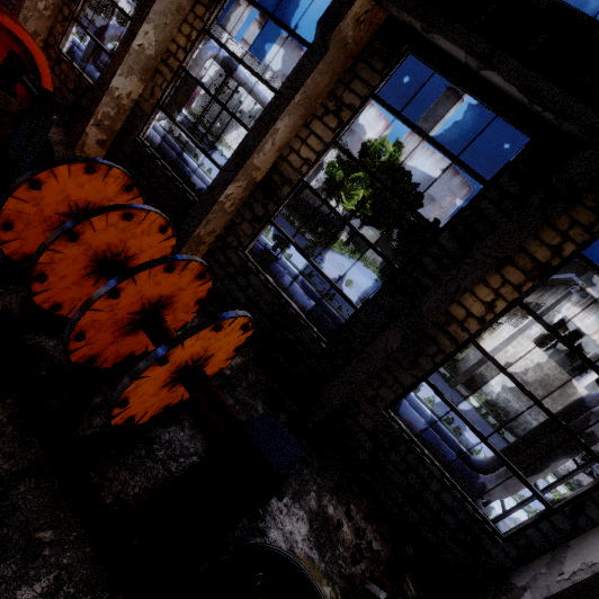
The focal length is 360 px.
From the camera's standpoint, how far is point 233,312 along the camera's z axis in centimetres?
387

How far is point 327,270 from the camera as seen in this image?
78.9 feet

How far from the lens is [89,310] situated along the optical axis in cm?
352

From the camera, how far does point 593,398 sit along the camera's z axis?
9.37m

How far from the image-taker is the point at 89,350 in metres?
4.08

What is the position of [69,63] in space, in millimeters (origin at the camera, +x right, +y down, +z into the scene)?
(-6737, -6870, 10199)

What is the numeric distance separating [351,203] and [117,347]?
27075 millimetres

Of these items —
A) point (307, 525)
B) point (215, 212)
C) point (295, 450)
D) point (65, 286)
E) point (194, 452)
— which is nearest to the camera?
point (295, 450)

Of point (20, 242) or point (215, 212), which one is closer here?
point (20, 242)

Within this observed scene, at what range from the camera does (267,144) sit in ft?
23.6

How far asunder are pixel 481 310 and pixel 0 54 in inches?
376

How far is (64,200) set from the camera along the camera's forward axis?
449 centimetres

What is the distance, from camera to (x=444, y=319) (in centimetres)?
661

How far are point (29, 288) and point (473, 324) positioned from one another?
6.60 meters

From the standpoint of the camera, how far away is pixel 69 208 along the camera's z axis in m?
4.61

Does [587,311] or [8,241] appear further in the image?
[587,311]

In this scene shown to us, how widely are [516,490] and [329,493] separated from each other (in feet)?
18.3

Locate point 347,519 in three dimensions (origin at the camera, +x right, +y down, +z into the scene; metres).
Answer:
(0.81, 3.81, 6.24)

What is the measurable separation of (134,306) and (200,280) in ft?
3.08

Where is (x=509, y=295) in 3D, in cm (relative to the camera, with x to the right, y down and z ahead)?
(348, -6, 623)

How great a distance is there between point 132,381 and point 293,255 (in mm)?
17612

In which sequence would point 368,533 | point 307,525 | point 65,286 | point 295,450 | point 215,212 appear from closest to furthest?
1. point 295,450
2. point 65,286
3. point 307,525
4. point 368,533
5. point 215,212

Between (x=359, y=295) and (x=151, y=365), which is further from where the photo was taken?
(x=359, y=295)
